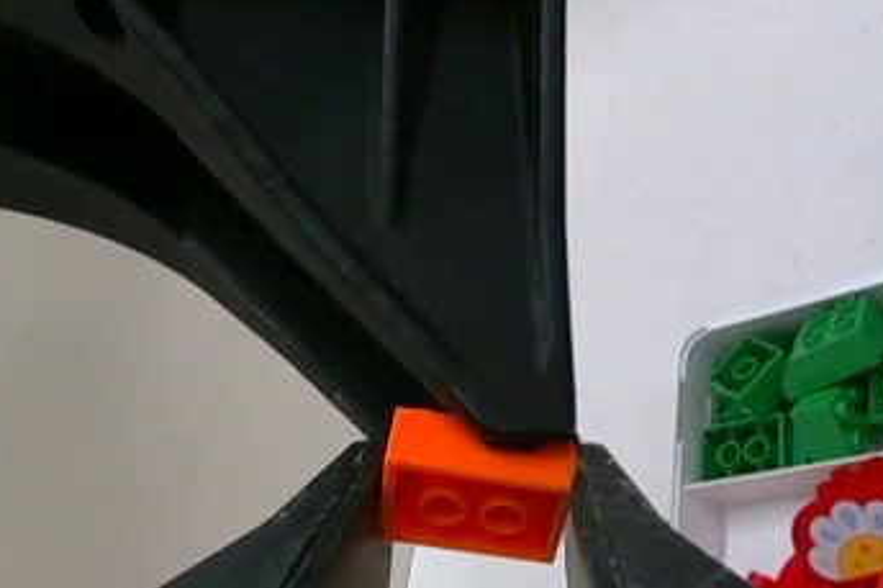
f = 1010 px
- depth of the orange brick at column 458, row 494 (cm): 12.1
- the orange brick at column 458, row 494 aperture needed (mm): 14
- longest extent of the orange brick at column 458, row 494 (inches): 0.9
